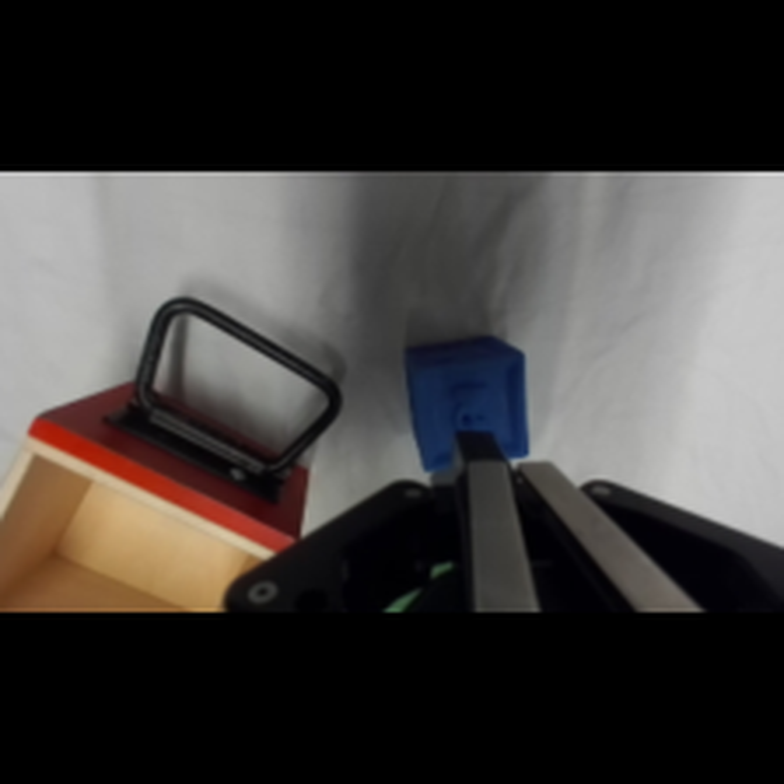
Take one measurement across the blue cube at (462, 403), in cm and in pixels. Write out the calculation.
Physical span ≈ 5.7 cm
Opposite edges: (410, 410), (524, 396)
Span in pixels = √((524 - 410)² + (410 - 396)²) = 115 px
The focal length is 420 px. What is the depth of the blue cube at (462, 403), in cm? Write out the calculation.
Depth = focal length × physical span / span in pixels = 420 × 5.7 / 115 = 20.8 cm
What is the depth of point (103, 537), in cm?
26.5
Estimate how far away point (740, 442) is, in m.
0.287
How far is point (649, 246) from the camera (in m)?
0.249
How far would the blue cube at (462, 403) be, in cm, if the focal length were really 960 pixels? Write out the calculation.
Depth = focal length × physical span / span in pixels = 960 × 5.7 / 115 = 47.6 cm
